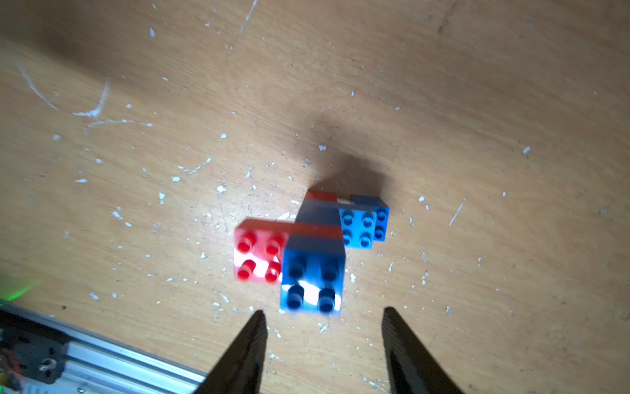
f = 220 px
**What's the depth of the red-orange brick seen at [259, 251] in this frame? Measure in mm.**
About 126 millimeters.

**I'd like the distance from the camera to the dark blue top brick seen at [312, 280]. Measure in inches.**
About 4.3 inches.

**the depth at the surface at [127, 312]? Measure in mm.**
About 276 millimeters.

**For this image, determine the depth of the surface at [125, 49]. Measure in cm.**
About 21.3 centimeters.

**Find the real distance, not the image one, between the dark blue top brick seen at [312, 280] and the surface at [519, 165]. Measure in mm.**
About 250 millimeters.

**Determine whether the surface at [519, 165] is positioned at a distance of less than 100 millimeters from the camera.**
No.

